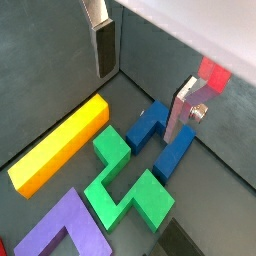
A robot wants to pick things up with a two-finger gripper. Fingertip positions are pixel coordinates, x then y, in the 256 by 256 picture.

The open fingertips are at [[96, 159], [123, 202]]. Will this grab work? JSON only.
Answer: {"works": false, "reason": "too_narrow"}

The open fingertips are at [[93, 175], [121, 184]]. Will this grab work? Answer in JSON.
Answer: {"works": true}

